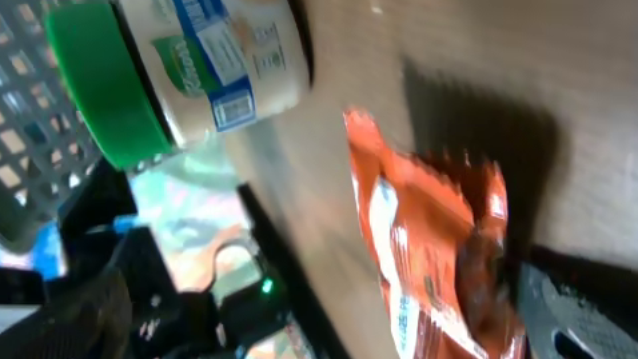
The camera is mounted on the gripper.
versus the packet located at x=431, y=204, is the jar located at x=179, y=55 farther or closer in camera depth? farther
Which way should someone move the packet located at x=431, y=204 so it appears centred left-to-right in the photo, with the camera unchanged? left
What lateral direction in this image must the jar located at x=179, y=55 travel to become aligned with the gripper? right
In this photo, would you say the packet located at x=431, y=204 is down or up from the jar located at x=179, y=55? down
